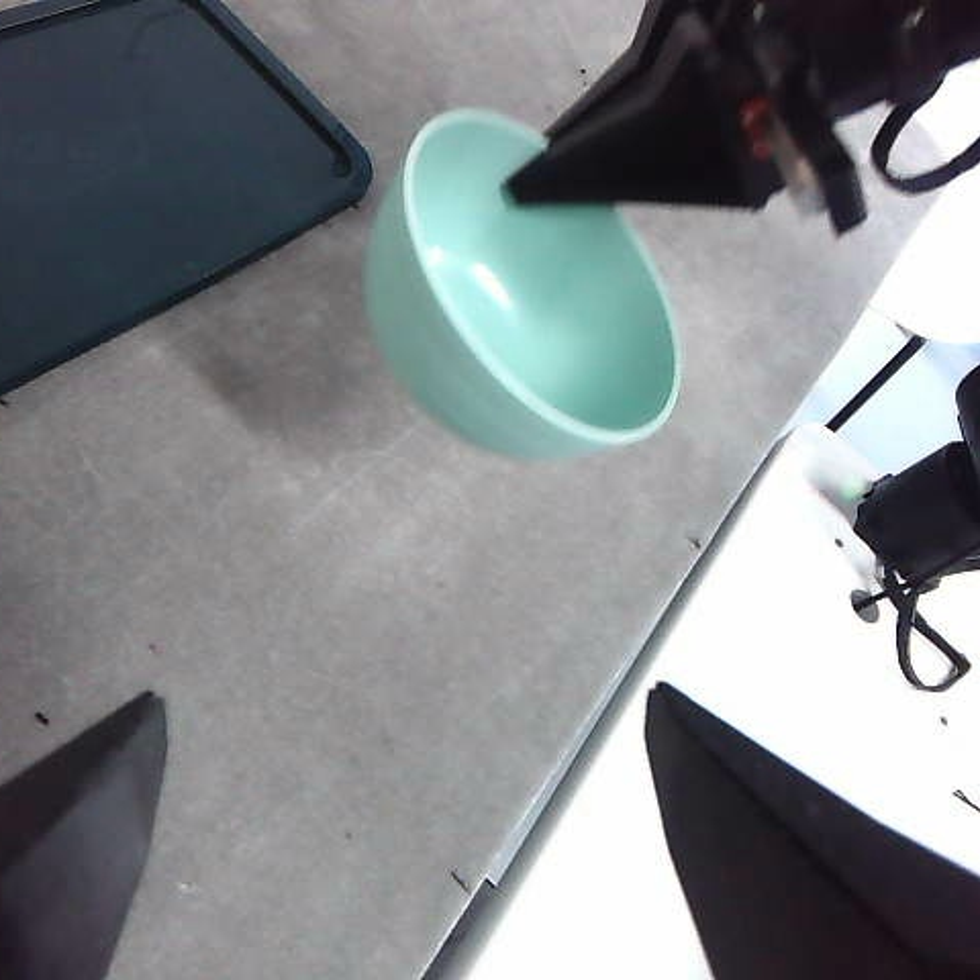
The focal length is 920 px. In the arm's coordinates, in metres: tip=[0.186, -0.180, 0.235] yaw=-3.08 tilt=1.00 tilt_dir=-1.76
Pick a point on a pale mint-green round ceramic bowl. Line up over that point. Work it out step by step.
Pale mint-green round ceramic bowl: pixel (525, 286)
Going straight down, the gripper lands at: (168, 949)
Gap right in the image ≈ 0.092 m
Gap up in the image ≈ 0.228 m
Image right, in the arm's axes = (cos(yaw), sin(yaw)) = (cos(-3.08), sin(-3.08)) = (-0.998, -0.062)
Image up, in the arm's axes = (-sin(yaw), cos(yaw)) = (0.062, -0.998)
Move = gap right · image right + gap up · image up = 0.092 · (-0.998, -0.062) + 0.228 · (0.062, -0.998) = (-0.078, -0.233) m
Target = tip + move = (0.186, -0.180) + (-0.078, -0.233) = (0.108, -0.413) m
Distance to move = √((-0.078)² + (-0.233)²) = 0.246 m
Already lined up (within 0.02 m)? 0.246 ≥ 0.02, so no
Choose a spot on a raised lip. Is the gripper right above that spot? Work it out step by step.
Raised lip: pixel (352, 172)
Going straight down, the gripper lands at: (168, 949)
Gap right in the image ≈ 0.040 m
Gap up in the image ≈ 0.365 m
Image right, in the arm's axes = (cos(yaw), sin(yaw)) = (cos(-3.08), sin(-3.08)) = (-0.998, -0.062)
Image up, in the arm's axes = (-sin(yaw), cos(yaw)) = (0.062, -0.998)
Move = gap right · image right + gap up · image up = 0.040 · (-0.998, -0.062) + 0.365 · (0.062, -0.998) = (-0.017, -0.367) m
Target = tip + move = (0.186, -0.180) + (-0.017, -0.367) = (0.169, -0.547) m
Distance to move = √((-0.017)² + (-0.367)²) = 0.367 m
Lined up (within 0.02 m)? 0.367 ≥ 0.02, so no
